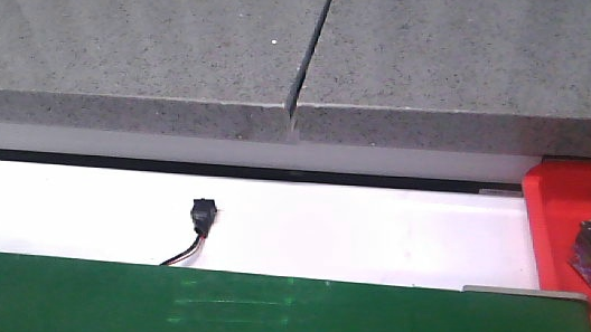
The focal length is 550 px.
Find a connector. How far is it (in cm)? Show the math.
Position in the image: (203, 212)
Endpoints: (197, 233), (207, 199)
Apparent span = √((207 - 197)² + (233 - 199)²) = 35 px
Actual span ≈ 3.4 cm
Distance = focal length · actual span / apparent span = 550 · 3.4 / 35 = 53.4 cm
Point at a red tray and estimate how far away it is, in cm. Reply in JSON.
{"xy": [561, 189], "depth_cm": 49.2}
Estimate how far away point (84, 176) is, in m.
0.579
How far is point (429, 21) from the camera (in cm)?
55.9
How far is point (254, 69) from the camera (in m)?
0.515
